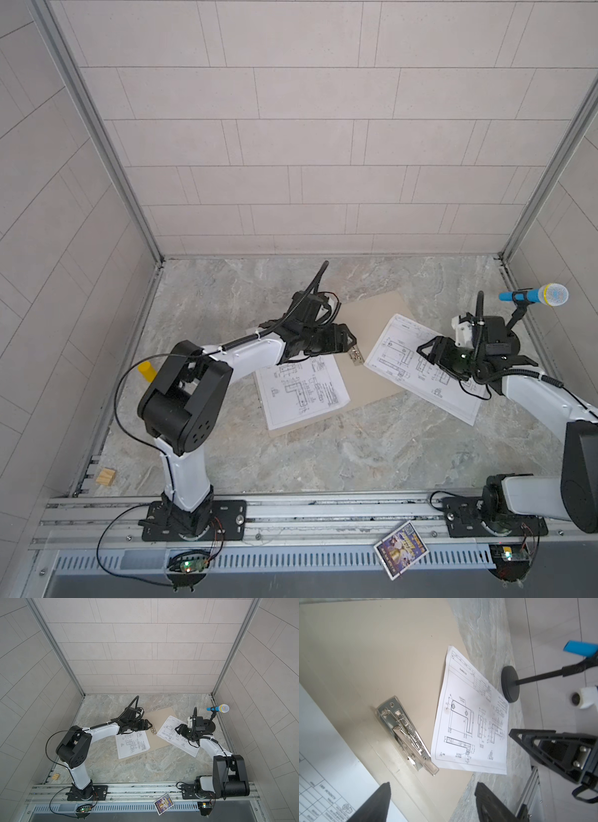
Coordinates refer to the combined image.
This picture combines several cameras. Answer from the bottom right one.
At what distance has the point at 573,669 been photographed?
35.4cm

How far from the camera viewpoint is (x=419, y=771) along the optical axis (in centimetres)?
17.1

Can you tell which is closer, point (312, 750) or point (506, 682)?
point (312, 750)

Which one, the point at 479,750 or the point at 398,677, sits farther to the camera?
the point at 479,750

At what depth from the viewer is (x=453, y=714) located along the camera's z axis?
0.238m

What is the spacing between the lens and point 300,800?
86 millimetres

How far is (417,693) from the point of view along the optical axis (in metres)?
0.183

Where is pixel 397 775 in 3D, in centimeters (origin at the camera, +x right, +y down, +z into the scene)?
(-6.5, 7.7, 14.9)

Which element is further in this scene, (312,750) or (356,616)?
(356,616)

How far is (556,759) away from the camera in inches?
8.79

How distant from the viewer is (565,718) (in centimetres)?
51.5

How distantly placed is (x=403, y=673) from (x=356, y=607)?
0.271 feet

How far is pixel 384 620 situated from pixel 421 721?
135 mm

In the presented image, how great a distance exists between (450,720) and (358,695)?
5.88 inches

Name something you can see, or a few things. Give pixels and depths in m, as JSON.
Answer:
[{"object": "shiny metal clip", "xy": [407, 737], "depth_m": 0.161}]

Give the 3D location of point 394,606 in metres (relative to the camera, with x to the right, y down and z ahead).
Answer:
(-0.076, -0.135, 0.172)

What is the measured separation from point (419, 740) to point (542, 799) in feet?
2.407

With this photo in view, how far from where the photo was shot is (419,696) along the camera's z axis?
18.6 cm
